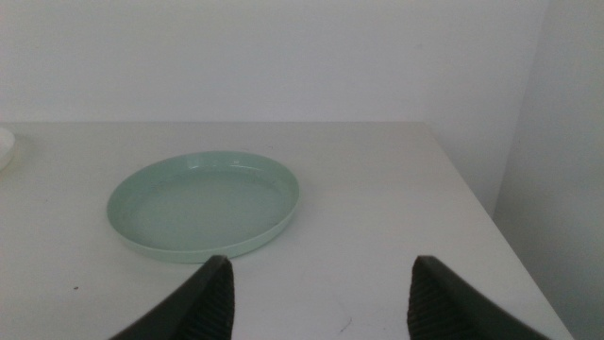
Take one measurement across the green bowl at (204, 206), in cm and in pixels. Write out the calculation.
Actual size ≈ 18.3 cm
Edges: (111, 222), (299, 191)
Apparent size = √((299 − 111)² + (222 − 191)²) = 191 px
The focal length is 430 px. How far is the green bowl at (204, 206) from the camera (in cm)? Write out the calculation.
Distance from the camera = focal length × actual size / apparent size = 430 × 18.3 / 191 = 41.2 cm
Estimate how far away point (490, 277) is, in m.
0.357
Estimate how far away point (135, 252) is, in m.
0.379
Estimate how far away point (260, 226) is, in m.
0.414
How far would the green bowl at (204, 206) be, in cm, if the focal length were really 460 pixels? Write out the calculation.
Distance from the camera = focal length × actual size / apparent size = 460 × 18.3 / 191 = 44.1 cm
